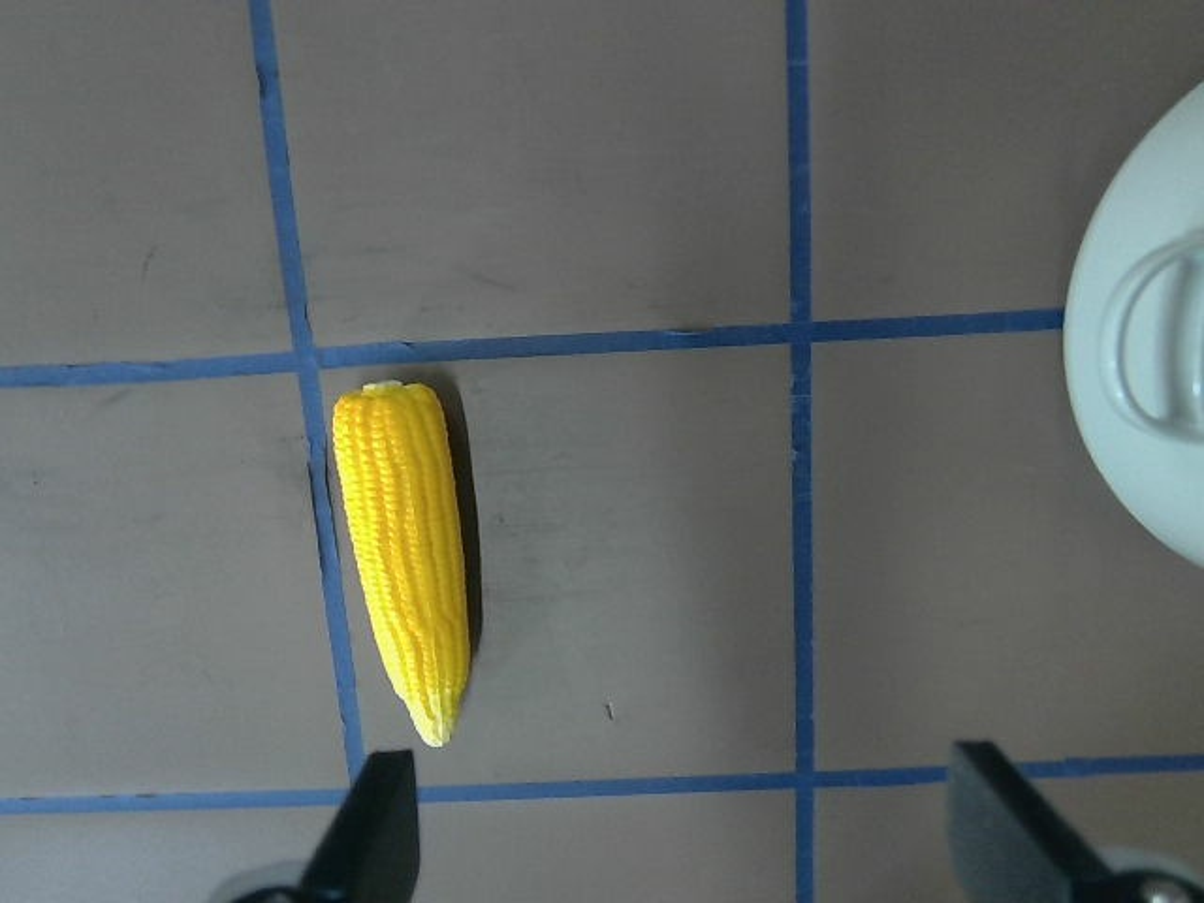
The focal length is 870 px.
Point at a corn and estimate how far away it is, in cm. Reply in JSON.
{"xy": [390, 431], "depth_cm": 38.7}
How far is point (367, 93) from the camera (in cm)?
39.8
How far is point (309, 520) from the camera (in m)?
0.44
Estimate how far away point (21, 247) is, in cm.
41.5
